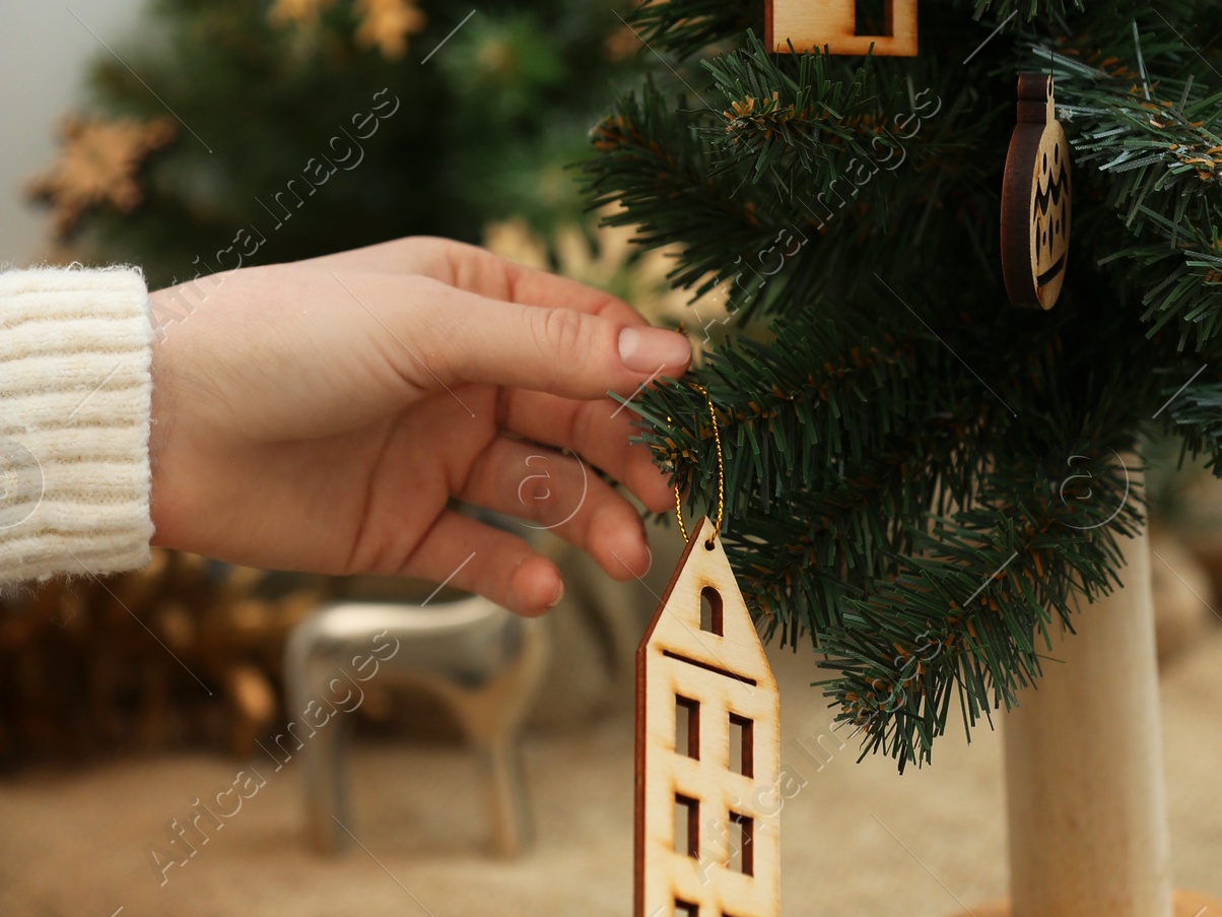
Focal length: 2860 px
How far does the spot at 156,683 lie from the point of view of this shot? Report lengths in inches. 34.5 inches or so.
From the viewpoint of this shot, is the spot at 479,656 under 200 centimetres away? yes
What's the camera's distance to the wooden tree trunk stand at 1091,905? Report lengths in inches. Maybe 22.6 inches.
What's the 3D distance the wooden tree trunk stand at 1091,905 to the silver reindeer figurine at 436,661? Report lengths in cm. Somewhere around 24.5 centimetres.
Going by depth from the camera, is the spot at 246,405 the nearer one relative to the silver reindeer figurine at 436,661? yes
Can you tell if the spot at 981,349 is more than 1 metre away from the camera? no
